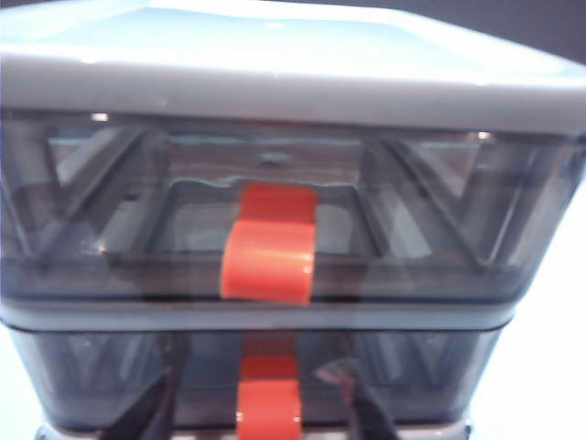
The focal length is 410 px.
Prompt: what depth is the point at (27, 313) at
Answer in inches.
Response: I'd say 3.7 in.

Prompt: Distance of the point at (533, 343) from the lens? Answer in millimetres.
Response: I'd say 243 mm.

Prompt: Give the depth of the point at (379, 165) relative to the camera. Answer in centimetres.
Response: 9.0 cm.

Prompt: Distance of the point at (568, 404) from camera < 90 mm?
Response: no

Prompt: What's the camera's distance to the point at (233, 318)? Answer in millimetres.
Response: Maybe 94 mm.

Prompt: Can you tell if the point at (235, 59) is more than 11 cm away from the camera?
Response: no

